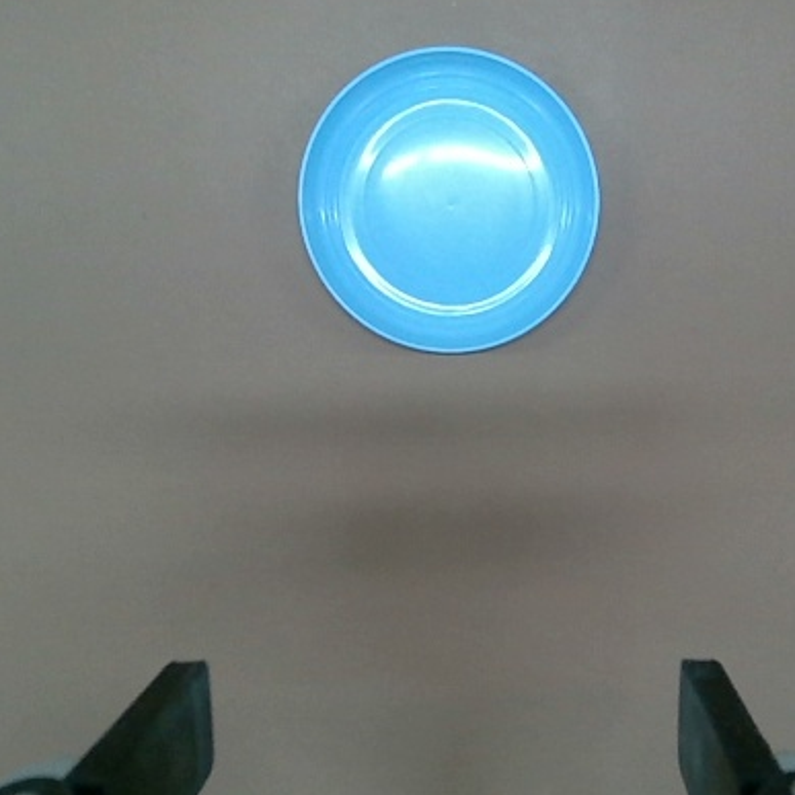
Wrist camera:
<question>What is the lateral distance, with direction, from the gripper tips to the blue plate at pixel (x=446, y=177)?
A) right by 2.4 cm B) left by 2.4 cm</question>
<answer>B)</answer>
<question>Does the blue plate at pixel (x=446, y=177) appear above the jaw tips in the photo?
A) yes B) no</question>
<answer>A)</answer>
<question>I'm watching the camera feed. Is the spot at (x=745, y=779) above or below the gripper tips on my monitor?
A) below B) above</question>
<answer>A)</answer>
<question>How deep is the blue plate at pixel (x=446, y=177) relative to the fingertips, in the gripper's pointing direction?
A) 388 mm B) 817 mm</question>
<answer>A)</answer>
